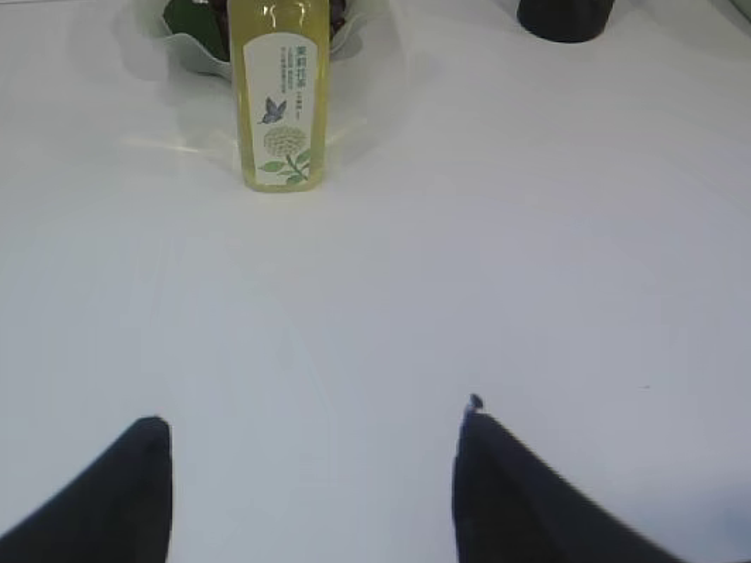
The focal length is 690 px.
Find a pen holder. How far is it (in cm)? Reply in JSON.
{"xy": [572, 3], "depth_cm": 60.1}
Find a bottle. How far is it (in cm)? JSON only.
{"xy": [281, 88], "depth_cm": 43.1}
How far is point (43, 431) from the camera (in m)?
0.381
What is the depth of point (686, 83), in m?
0.585
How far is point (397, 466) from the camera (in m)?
0.369
